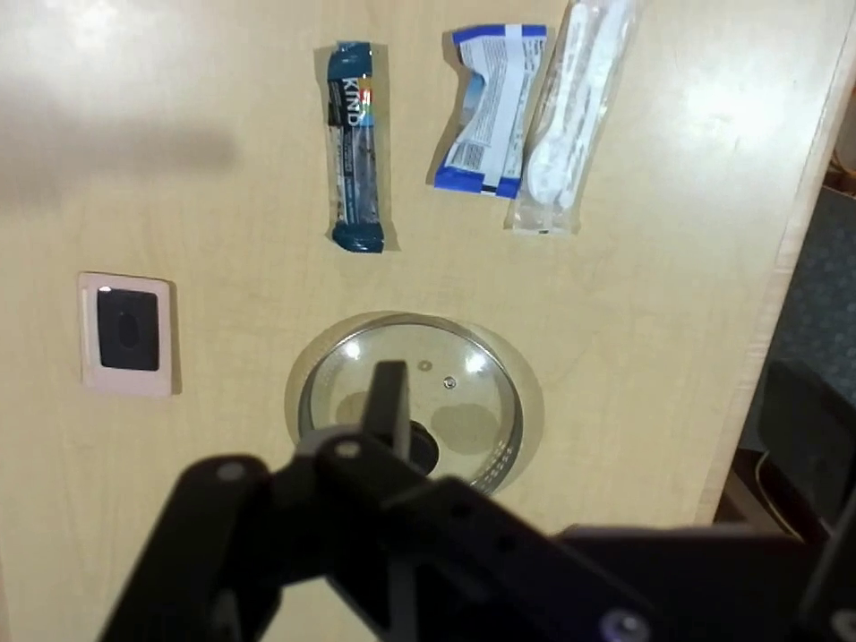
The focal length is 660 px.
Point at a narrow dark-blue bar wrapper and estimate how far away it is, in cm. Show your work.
Pixel: (357, 234)
Edge pixels: (349, 42), (358, 252)
Size in the image = sqrt((358 - 349)**2 + (252 - 42)**2) = 210 px
Real size ~ 16.4 cm
Depth = focal length * real size / size in the image = 660 * 16.4 / 210 = 51.5 cm
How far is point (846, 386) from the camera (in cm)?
95.2
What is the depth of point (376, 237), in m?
0.552
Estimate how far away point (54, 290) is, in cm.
58.7
